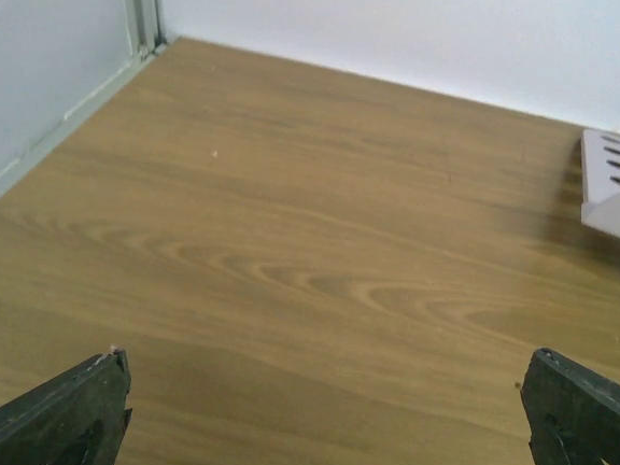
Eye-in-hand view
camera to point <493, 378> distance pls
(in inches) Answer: The depth is 8.6 inches.
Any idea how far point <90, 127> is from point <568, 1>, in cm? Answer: It comes to 45.3 centimeters.
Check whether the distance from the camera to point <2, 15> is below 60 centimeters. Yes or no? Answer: yes
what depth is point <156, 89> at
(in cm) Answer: Close to 37.8 centimeters.
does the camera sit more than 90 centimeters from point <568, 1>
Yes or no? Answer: no
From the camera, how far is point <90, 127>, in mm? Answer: About 326 millimeters.
